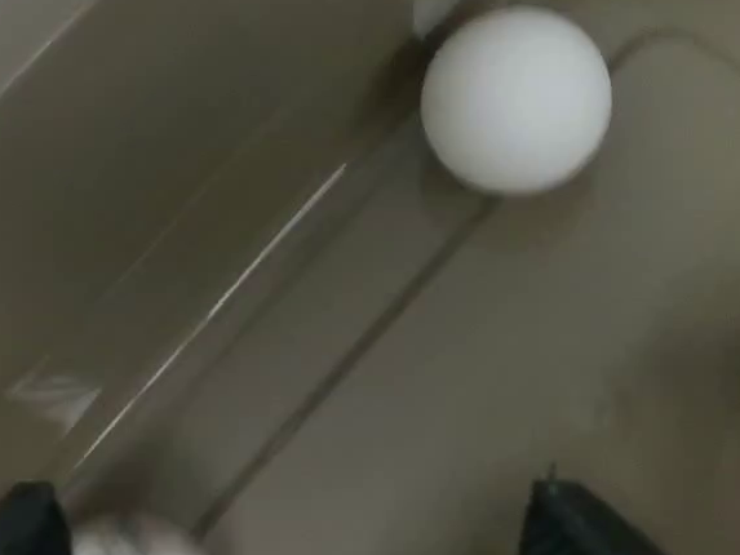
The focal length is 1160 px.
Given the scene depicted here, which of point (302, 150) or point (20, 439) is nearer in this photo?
point (20, 439)

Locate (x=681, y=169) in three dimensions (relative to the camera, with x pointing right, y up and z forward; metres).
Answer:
(0.071, 0.025, 0.277)

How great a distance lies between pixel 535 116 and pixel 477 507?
0.084m

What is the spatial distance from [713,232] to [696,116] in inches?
1.17

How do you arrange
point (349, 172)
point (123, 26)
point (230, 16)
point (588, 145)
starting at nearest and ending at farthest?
point (123, 26)
point (230, 16)
point (588, 145)
point (349, 172)

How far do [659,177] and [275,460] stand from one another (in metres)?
0.110

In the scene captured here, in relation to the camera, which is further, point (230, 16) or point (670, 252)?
point (670, 252)

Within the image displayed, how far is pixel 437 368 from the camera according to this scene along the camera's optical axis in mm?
265

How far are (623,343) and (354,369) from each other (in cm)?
5.9

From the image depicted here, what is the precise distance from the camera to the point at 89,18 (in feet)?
0.653

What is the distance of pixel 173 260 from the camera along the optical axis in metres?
0.256

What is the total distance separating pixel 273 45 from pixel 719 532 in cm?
13.7

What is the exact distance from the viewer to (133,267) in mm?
246

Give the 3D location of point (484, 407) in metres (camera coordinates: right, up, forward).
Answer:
(0.025, -0.029, 0.261)

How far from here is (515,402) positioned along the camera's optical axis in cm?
26.1

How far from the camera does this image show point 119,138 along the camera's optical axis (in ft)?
0.724

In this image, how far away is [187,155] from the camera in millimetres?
240

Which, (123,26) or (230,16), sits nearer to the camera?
(123,26)

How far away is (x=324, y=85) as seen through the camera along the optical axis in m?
0.264

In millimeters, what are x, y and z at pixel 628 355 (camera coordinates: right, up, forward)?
(56, -17, 263)

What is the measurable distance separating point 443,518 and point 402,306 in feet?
0.161

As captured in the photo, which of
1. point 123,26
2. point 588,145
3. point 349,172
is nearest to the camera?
point 123,26

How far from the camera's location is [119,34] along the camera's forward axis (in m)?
0.206
